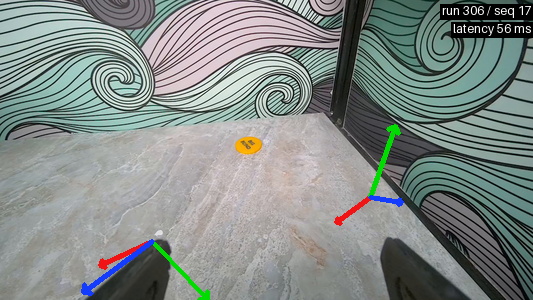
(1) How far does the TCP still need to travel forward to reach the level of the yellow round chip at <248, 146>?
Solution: 282 millimeters.
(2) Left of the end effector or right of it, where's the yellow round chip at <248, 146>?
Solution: Left.
